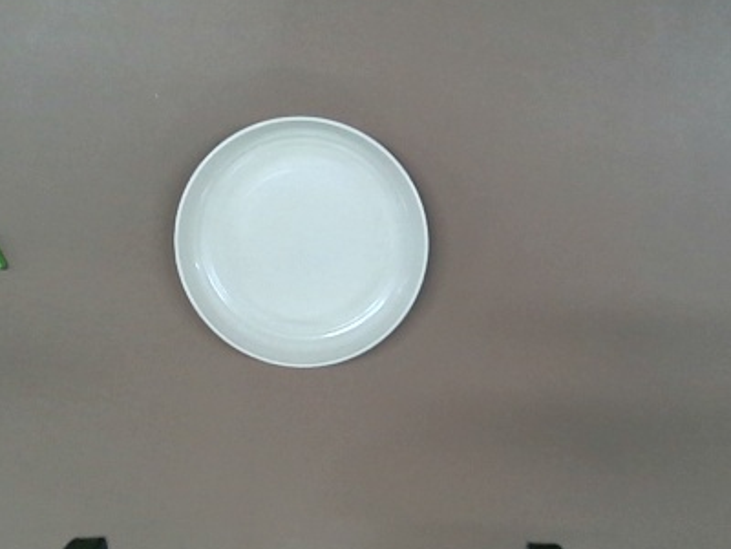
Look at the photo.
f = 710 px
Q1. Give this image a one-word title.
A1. Plate

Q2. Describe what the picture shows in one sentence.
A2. An empty, pale round plate sits on a plain brownish-grey surface, with a bit of something green at the left edge and two dark tips at the bottom edge.

Q3. I want to know how far the beige plate at (300, 240) is from the camera. Use a full sentence.
A3. Along the camera's viewing axis, the beige plate at (300, 240) is 575mm out.

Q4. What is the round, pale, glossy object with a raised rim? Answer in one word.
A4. Plate

Q5. is point (258, 354) closer than 1000mm to the camera
A5. yes

